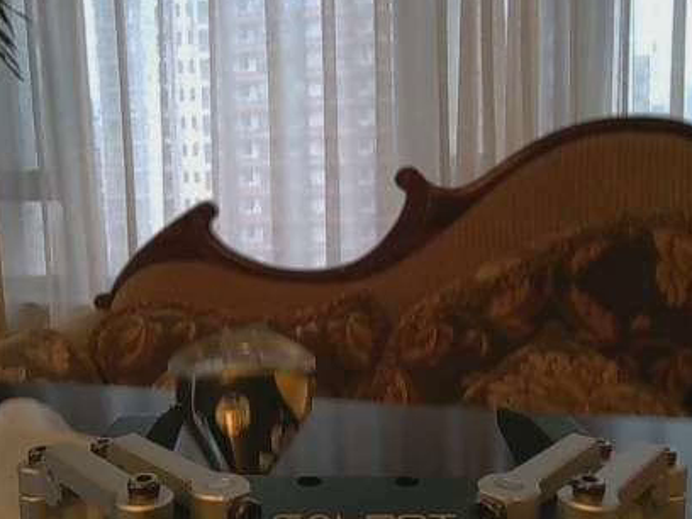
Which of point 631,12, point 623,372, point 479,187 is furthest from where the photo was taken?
point 631,12

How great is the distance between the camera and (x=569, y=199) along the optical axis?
60.82 inches

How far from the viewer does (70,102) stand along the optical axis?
2.467 m

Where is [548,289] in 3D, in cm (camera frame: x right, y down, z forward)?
(41.3, 6.1, 138.0)

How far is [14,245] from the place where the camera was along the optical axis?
2.594 m

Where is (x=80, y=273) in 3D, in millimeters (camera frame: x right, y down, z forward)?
(-1041, 57, 2544)

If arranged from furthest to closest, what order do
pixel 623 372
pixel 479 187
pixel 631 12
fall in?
pixel 631 12 → pixel 479 187 → pixel 623 372

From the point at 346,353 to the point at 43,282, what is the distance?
1.634 meters

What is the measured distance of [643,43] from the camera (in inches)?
83.65

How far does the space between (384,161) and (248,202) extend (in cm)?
50.8

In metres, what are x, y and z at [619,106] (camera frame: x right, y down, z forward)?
(0.868, -0.488, 2.155)

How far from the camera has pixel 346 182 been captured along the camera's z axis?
7.597 ft

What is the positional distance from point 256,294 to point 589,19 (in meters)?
1.390

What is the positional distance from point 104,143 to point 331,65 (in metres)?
0.909

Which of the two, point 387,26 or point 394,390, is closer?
point 394,390

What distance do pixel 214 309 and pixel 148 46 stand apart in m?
1.233

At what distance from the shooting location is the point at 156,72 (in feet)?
7.833

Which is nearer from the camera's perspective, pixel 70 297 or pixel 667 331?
pixel 667 331

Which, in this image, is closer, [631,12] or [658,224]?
[658,224]

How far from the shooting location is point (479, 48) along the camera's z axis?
2.198m

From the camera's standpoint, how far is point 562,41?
2.168 metres

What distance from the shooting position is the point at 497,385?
1.257 meters

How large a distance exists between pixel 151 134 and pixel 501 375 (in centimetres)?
167.0
